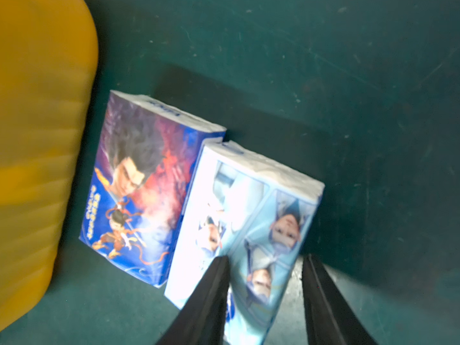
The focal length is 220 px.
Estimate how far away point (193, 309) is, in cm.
7.0
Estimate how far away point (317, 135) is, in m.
0.104
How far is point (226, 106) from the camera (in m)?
0.115
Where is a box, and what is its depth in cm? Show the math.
Location: (252, 201)
Endpoints: (182, 223), (292, 266)
Apparent size = sqrt((292 - 182)**2 + (266 - 223)**2) = 118 px
True size ~ 4.9 cm
Distance = focal length * true size / apparent size = 220 * 4.9 / 118 = 9.1 cm
